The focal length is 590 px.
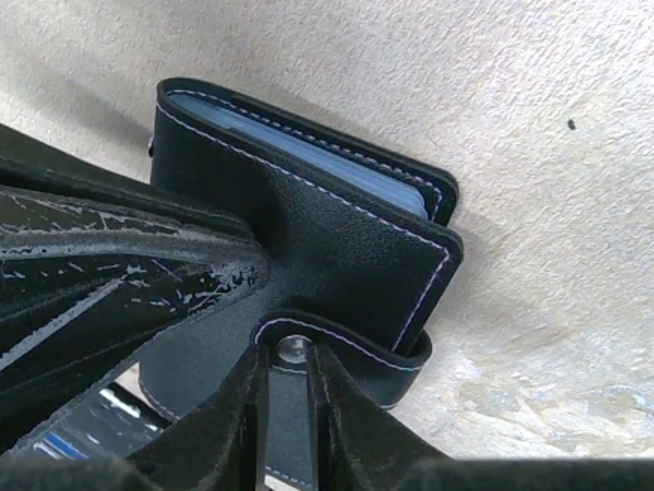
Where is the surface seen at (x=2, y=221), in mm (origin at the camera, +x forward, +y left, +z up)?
(87, 50, 4)

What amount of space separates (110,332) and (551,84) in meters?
0.100

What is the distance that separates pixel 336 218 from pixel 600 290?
0.197 ft

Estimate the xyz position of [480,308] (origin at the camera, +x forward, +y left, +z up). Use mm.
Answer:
(146, -38, -16)

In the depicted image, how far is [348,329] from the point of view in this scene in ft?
0.472

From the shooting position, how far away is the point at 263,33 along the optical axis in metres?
0.132

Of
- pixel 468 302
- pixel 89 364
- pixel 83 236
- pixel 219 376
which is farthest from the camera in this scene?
pixel 219 376

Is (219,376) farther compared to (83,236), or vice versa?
(219,376)

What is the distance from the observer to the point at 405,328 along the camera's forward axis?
138mm

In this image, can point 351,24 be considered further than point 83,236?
Yes

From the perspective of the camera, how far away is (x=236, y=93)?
141mm

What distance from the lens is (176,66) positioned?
14.5cm

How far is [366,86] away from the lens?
0.424ft

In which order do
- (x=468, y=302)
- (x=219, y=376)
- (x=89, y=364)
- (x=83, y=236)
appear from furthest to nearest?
1. (x=219, y=376)
2. (x=468, y=302)
3. (x=89, y=364)
4. (x=83, y=236)

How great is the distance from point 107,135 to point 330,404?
108mm

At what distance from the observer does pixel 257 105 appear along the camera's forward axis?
0.455 ft

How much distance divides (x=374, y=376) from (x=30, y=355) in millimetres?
79

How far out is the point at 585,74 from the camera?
0.112 m

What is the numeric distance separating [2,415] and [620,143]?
13.3 centimetres

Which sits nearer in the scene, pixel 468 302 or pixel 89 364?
pixel 89 364

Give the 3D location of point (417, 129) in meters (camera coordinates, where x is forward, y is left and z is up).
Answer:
(0.130, -0.019, 0.025)

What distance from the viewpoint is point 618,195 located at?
4.75 inches

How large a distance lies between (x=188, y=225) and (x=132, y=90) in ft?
0.172
